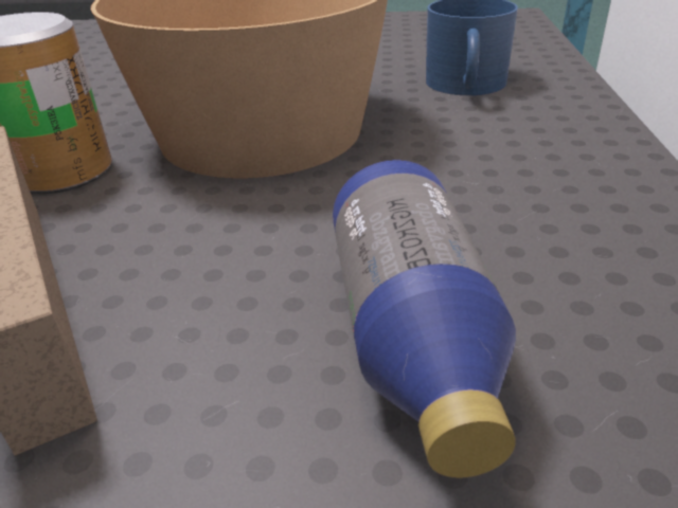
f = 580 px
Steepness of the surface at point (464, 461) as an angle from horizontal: 90 deg
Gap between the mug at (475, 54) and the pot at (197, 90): 8 cm
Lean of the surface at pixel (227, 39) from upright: 10 deg
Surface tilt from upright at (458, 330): 58 deg
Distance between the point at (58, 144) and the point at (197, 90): 11 cm
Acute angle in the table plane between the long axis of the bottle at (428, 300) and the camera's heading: 4 deg
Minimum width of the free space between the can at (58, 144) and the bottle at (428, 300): 21 cm
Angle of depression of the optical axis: 35 deg
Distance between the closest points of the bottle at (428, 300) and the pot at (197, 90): 11 cm
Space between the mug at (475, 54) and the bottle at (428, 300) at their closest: 23 cm
